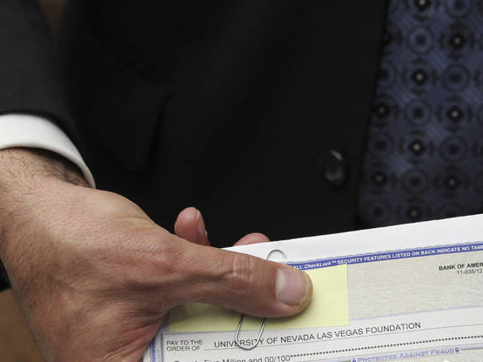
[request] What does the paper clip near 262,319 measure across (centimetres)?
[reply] 1.1 cm
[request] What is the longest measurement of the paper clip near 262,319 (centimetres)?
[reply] 4.5 cm
